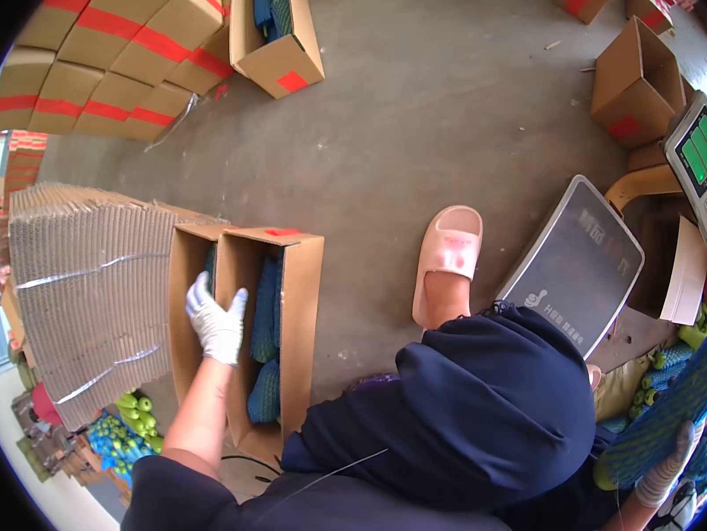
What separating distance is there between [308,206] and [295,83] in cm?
29.3

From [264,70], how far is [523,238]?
0.648 metres

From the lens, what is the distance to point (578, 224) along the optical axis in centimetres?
38.0

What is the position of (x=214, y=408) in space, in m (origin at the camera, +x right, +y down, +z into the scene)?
(-0.196, 0.198, 0.304)

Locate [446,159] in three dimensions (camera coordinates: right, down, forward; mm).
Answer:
(191, -219, 509)

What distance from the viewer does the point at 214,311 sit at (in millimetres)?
393

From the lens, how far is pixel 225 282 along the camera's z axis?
457 mm

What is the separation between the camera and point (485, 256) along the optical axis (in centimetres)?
51.9

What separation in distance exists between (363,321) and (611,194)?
642 millimetres

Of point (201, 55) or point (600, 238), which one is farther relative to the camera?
point (201, 55)

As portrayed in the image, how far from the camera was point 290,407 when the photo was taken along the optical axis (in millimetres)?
468

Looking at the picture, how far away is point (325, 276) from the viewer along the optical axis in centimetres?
61.7

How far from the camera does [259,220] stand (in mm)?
621

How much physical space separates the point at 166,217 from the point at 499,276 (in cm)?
68.6

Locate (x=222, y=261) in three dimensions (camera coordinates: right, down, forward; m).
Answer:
(-0.229, -0.005, 0.436)

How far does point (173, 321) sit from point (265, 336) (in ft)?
0.725

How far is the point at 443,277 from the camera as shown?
48.8 centimetres

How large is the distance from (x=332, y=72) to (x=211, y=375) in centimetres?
65.8

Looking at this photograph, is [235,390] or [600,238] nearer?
[600,238]

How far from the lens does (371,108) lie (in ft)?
1.715
